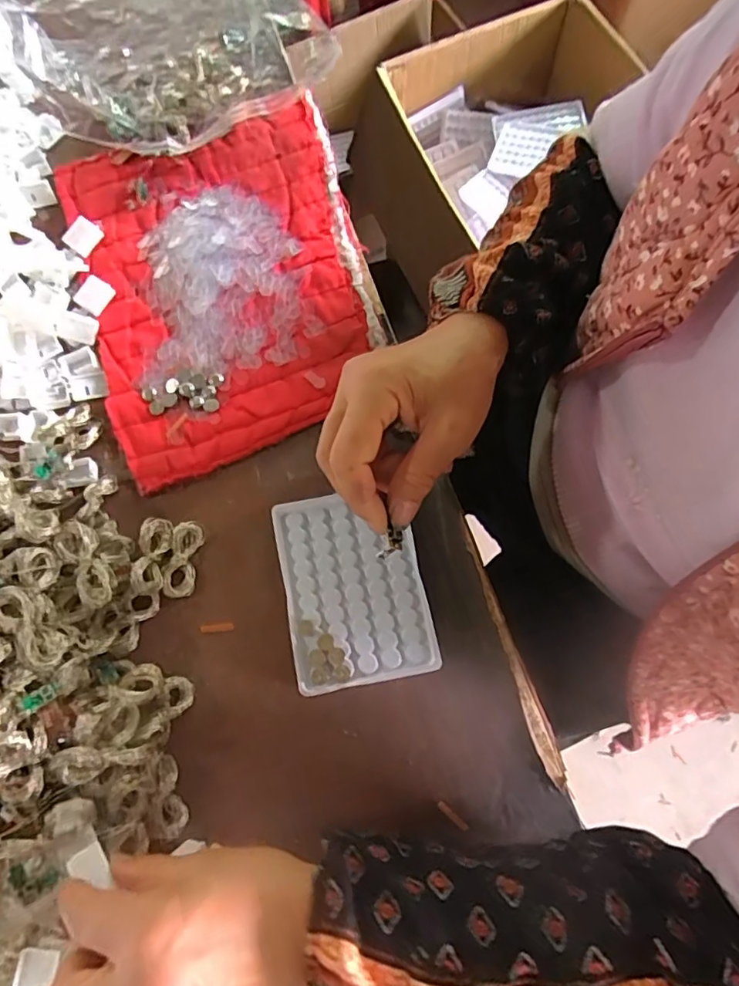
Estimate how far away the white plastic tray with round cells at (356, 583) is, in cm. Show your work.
Endpoints: (334, 494), (371, 684)
Physical size ≈ 13.2 cm
Size in the image = √((371 - 334)² + (684 - 494)²) = 194 px
Focal length ≈ 560 px
Distance = focal length × physical size / size in the image = 560 × 13.2 / 194 = 38.1 cm
